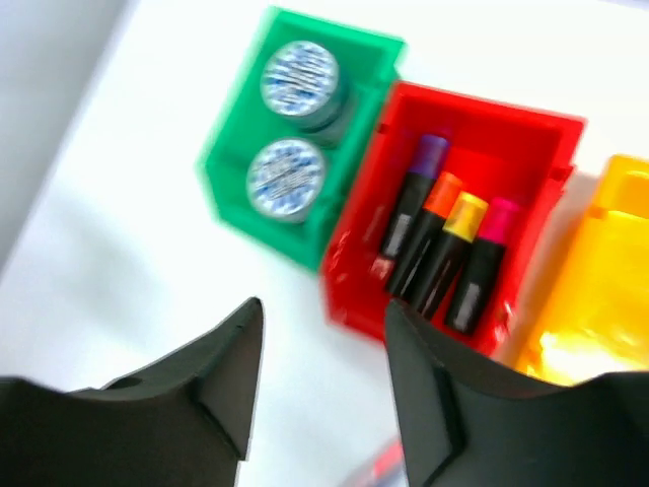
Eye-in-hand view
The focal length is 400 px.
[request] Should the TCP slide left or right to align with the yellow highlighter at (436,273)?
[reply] Measured against the claw, the yellow highlighter at (436,273) lies right.
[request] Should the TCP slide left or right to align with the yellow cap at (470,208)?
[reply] Measured against the claw, the yellow cap at (470,208) lies right.
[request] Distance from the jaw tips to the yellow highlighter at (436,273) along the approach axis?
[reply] To be level with the yellow highlighter at (436,273), the gripper must still advance 10.1 cm.
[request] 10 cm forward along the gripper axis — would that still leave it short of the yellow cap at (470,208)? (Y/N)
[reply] Y
